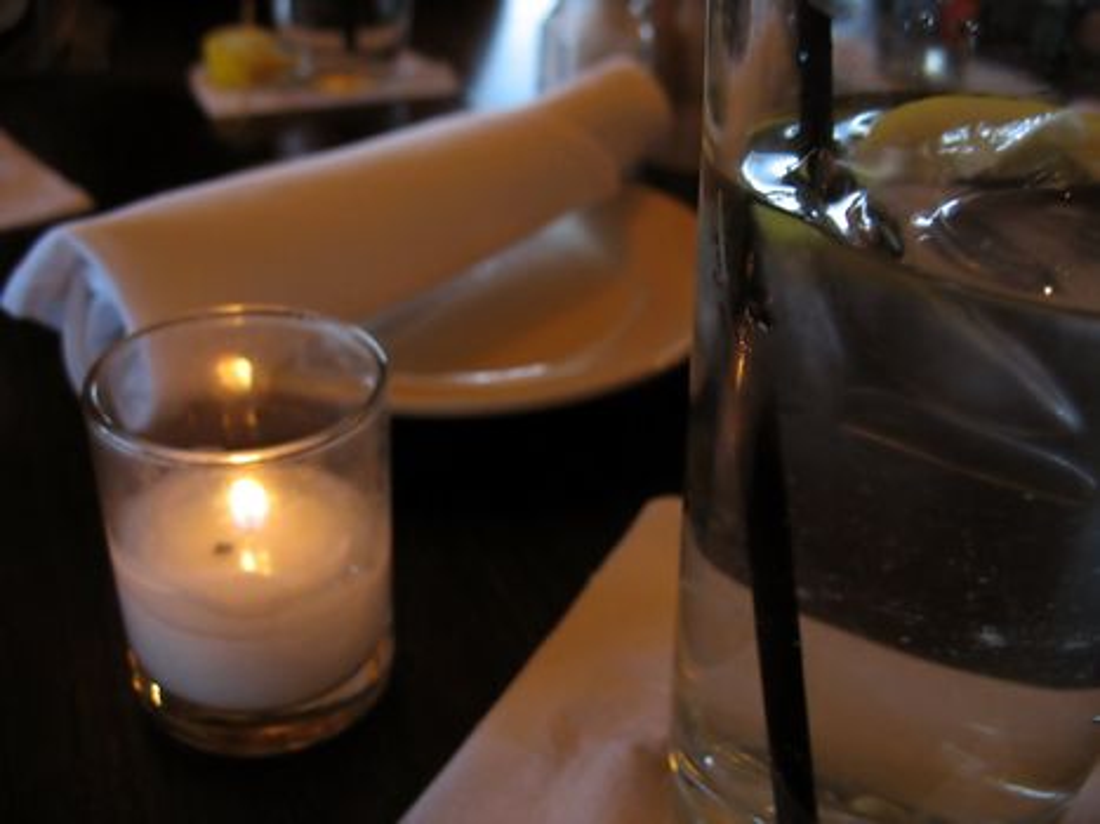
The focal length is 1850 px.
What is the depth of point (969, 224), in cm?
27.1
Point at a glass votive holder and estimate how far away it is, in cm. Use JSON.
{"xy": [248, 523], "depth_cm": 31.4}
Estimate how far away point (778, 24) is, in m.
0.270
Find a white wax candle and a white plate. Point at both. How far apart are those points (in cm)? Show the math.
White wax candle: pixel (253, 582), depth: about 30.7 cm
White plate: pixel (552, 314), depth: about 41.5 cm
Difference in the image plane: about 7.1 cm
Depth difference = 41.5 - 30.7 = 10.8 cm
Distance = sqrt(difference in the image plane^2 + depth difference^2) = sqrt(7.1^2 + 10.8^2) = 12.9 cm
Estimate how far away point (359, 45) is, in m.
0.593
